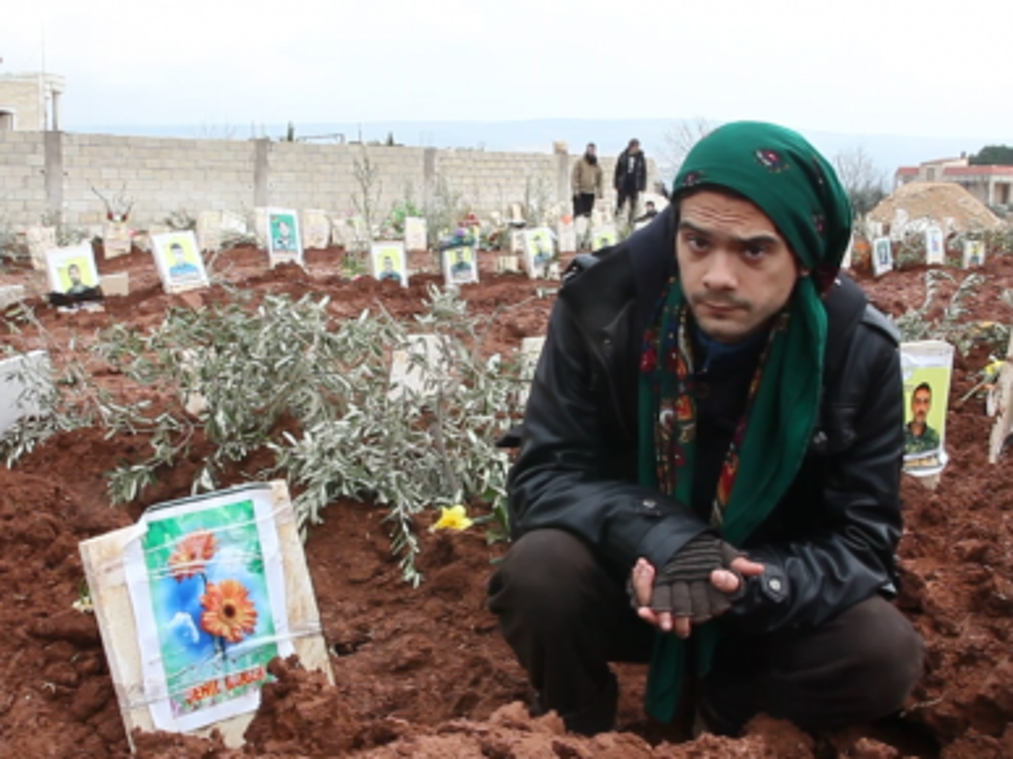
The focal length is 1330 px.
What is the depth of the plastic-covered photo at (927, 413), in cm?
355.1
